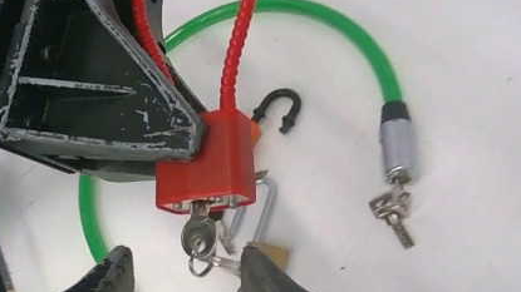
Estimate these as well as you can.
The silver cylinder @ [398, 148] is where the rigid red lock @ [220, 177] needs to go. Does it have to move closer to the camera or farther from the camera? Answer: Farther
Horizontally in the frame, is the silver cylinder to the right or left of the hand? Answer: Right
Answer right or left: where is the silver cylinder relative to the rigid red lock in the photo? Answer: Right
